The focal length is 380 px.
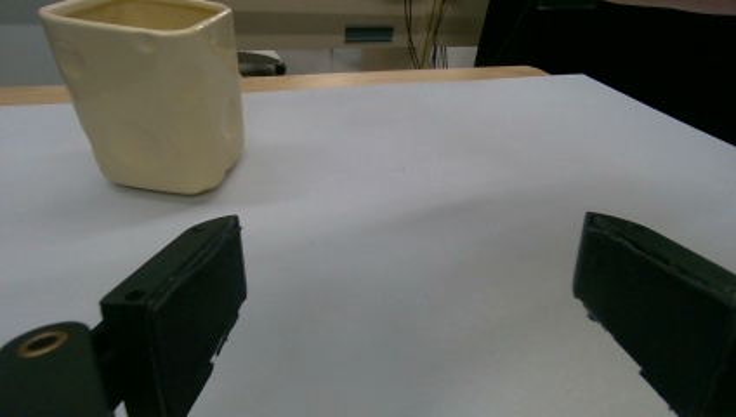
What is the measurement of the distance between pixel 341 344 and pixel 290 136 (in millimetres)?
213

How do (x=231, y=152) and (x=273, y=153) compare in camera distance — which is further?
(x=273, y=153)

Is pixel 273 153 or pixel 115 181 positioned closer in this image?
pixel 115 181

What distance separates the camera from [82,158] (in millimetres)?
285

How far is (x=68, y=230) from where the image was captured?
228mm

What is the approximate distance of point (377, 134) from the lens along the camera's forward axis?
367 mm

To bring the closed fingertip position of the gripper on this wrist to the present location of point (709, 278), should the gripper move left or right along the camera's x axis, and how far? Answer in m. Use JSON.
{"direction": "right", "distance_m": 0.046}

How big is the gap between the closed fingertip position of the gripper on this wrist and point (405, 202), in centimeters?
17.6

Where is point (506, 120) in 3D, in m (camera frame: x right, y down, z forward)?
(0.156, -0.100, 0.426)

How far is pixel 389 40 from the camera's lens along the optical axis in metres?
1.53

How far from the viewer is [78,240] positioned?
0.22 meters

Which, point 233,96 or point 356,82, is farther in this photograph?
point 356,82

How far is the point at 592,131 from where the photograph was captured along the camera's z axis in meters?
0.43

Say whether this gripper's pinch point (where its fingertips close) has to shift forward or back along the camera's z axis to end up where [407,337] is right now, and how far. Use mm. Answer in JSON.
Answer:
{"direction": "forward", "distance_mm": 85}

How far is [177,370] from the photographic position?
0.06 metres

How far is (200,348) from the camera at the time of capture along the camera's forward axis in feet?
0.23

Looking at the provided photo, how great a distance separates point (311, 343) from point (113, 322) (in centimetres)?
14.1

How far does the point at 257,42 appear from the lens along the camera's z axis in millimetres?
1376

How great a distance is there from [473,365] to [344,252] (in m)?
0.10

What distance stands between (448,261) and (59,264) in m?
0.23

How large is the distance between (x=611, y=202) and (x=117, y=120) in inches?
14.77

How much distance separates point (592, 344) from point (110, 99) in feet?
1.00

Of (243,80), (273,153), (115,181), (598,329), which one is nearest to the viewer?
(598,329)

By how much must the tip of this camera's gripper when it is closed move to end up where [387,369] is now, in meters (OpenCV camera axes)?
(0.000, 0.071, 0.070)

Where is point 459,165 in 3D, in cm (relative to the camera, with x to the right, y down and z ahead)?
(8.2, -3.9, 33.9)

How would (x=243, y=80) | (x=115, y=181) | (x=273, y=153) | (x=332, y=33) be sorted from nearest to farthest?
(x=115, y=181), (x=273, y=153), (x=243, y=80), (x=332, y=33)

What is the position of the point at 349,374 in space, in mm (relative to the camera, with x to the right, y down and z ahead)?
(-9, 79, 179)
